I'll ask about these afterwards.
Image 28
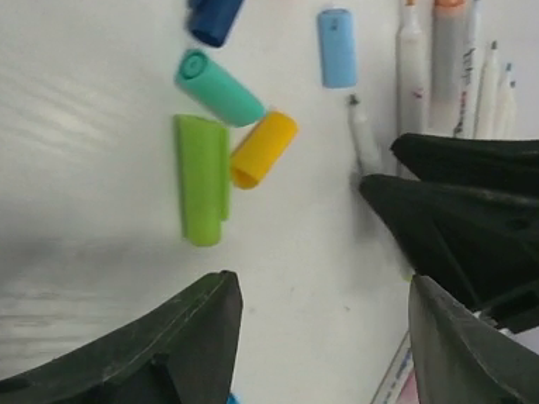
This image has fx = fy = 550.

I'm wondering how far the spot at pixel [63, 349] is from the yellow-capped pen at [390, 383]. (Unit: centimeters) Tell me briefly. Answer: About 27.0 centimeters apart.
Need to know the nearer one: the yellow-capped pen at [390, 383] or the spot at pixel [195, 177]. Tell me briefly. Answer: the spot at pixel [195, 177]
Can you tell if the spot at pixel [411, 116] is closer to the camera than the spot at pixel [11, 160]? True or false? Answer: false
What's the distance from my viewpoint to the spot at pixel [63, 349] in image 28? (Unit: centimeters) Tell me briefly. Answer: Somewhere near 15.5 centimeters.
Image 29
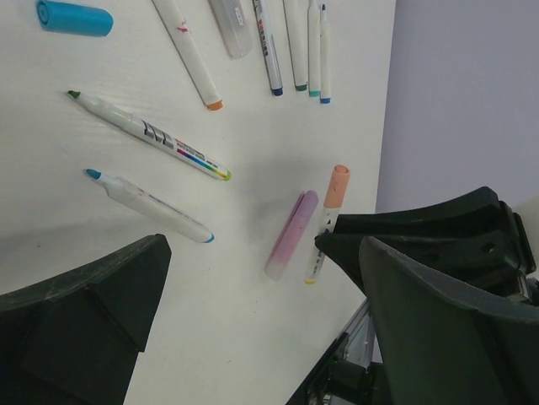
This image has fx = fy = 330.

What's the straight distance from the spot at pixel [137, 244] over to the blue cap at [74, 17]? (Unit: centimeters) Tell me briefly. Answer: Somewhere around 11.4 centimeters.
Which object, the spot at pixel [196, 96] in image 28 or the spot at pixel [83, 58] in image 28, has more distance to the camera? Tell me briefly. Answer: The farther one is the spot at pixel [196, 96] in image 28.
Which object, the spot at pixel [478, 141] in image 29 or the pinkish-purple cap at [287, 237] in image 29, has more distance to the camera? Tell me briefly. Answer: The spot at pixel [478, 141] in image 29 lies farther out.
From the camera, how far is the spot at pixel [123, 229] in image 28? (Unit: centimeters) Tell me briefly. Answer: The depth is 16.3 centimeters.
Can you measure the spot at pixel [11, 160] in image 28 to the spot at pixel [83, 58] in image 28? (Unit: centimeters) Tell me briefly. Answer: 3.0 centimeters
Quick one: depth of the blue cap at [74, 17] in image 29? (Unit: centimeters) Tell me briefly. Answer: I'd estimate 15.3 centimeters.
